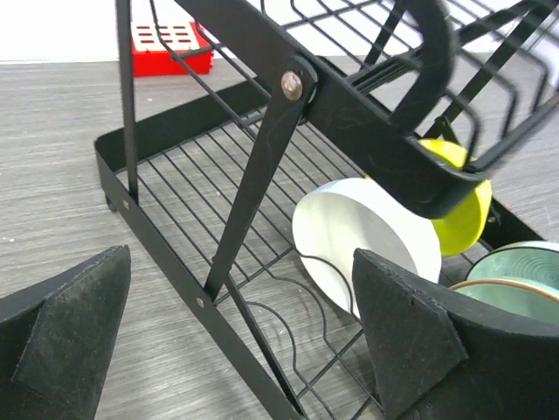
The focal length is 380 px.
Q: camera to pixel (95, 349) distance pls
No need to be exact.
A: About 11 centimetres.
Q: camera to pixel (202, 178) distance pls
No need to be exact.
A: About 37 centimetres.
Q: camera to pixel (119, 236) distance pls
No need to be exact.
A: About 32 centimetres.
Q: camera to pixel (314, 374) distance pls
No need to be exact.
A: About 30 centimetres.
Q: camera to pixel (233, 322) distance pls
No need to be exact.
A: About 30 centimetres.
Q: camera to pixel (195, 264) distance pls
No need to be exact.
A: About 32 centimetres.
